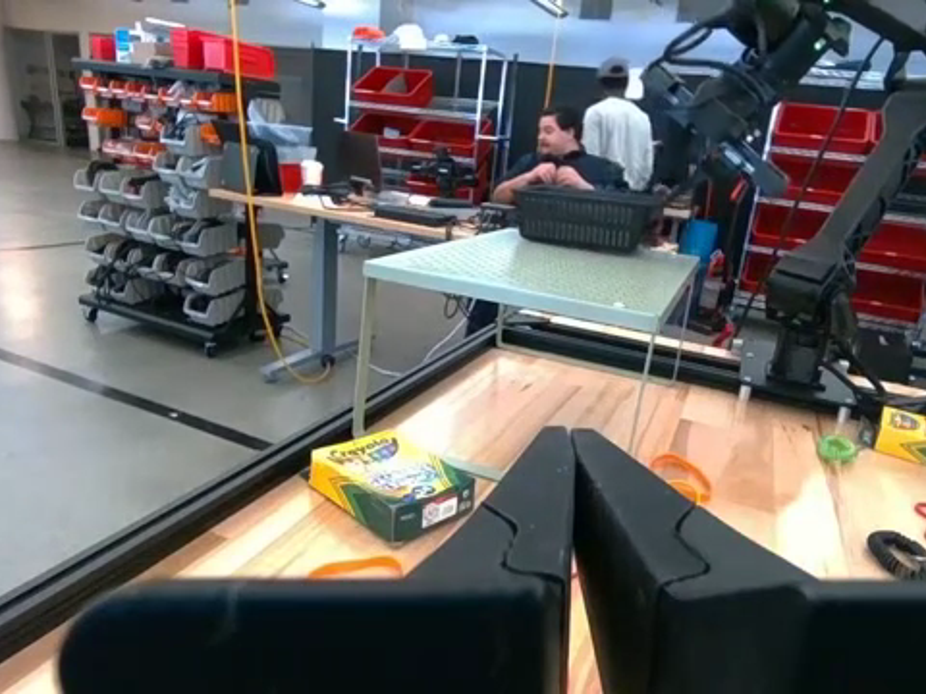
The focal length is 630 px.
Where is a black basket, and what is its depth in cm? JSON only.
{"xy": [600, 220], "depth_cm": 63.1}
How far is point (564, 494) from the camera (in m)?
0.079
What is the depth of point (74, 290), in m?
3.528
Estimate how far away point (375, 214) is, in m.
2.283
